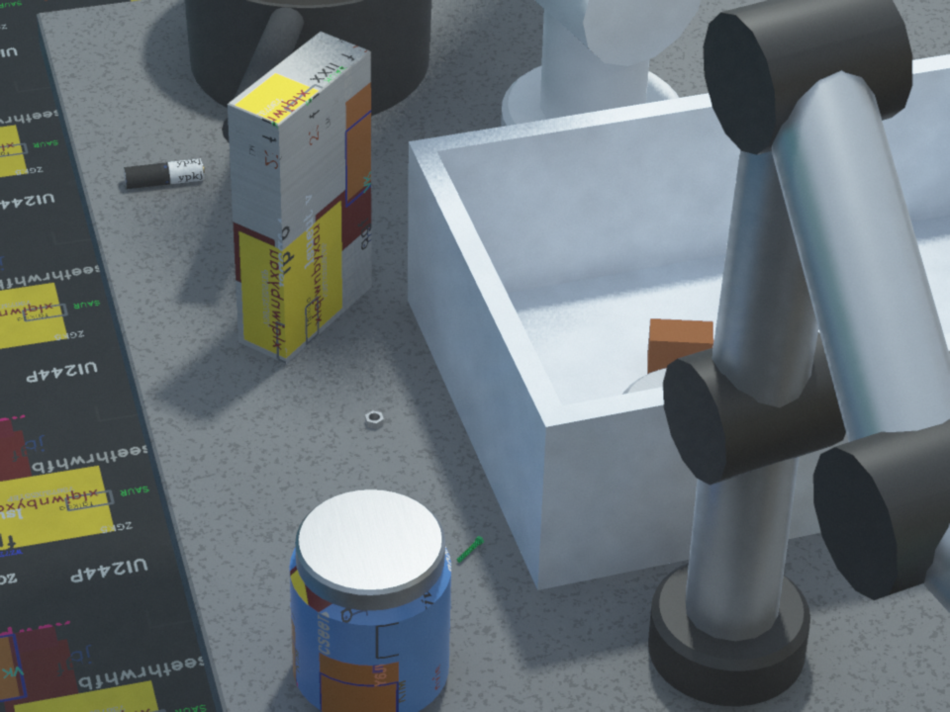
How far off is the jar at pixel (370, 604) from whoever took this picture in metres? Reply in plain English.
In camera coordinates, the jar at pixel (370, 604) has a depth of 1.35 m.
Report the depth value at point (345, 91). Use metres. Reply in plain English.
The camera sees point (345, 91) at a depth of 1.56 m.
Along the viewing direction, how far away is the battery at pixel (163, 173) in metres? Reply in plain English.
The z-distance from the camera to the battery at pixel (163, 173) is 1.75 m.
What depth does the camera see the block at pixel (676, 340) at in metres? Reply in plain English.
By my estimate, the block at pixel (676, 340) is 1.60 m from the camera.
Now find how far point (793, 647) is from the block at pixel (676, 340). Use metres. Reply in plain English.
Measured point to point, the block at pixel (676, 340) and point (793, 647) are 0.25 m apart.
